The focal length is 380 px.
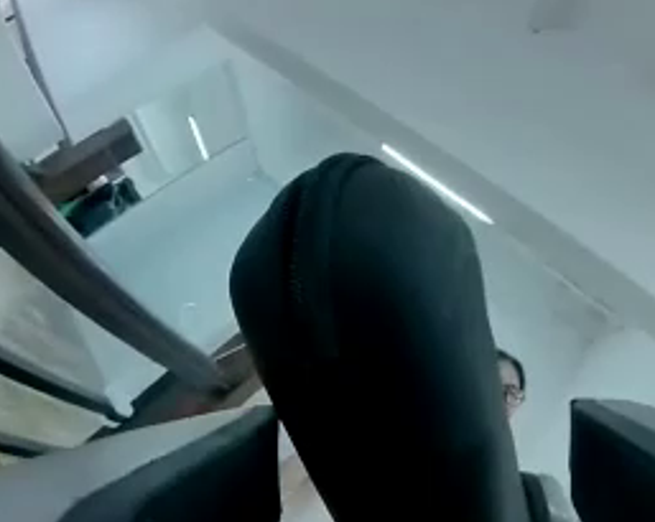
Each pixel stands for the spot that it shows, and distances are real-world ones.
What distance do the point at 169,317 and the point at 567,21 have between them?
151.39 inches

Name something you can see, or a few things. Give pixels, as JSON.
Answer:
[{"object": "case", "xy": [368, 360]}]

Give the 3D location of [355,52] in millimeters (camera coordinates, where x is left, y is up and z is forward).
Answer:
(-112, 1130, 1918)

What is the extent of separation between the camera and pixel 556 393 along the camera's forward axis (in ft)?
9.03

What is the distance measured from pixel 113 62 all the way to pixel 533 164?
116.03 inches

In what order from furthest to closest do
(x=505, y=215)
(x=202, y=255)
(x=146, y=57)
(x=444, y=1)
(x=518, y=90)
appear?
(x=202, y=255) > (x=146, y=57) > (x=444, y=1) > (x=518, y=90) > (x=505, y=215)

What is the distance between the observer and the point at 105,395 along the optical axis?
0.83 m

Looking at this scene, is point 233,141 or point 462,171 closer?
point 462,171

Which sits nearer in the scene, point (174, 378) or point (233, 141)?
point (174, 378)

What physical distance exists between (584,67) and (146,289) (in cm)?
388.1

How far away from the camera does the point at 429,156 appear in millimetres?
1618

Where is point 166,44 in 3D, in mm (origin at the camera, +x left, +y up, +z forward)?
(1271, 1565, 2646)

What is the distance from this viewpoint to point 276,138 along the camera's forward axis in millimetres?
4072

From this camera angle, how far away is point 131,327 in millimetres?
711

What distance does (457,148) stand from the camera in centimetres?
150.3

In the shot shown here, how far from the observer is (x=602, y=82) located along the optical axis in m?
1.67

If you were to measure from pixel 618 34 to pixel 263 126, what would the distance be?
3.29 m

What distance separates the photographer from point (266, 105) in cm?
377.2
